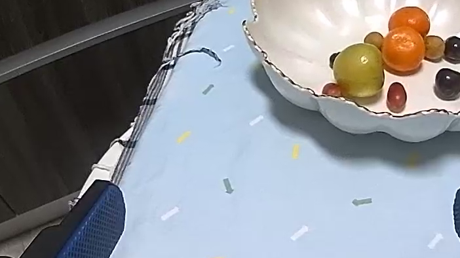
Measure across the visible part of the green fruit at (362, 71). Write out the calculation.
Physical size ≈ 4.4 cm
Endpoints: (333, 71), (383, 71)
Size in pixels = 383 - 333 = 50 px
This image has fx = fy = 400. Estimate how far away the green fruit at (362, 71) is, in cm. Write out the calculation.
Depth = focal length * physical size / size in pixels = 400 * 4.4 / 50 = 35.2 cm
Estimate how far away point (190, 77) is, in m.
0.40
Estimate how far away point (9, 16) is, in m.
0.49
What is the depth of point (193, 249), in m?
0.25
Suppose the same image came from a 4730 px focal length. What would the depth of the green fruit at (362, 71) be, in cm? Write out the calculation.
Depth = focal length * physical size / size in pixels = 4730 * 4.4 / 50 = 416.2 cm
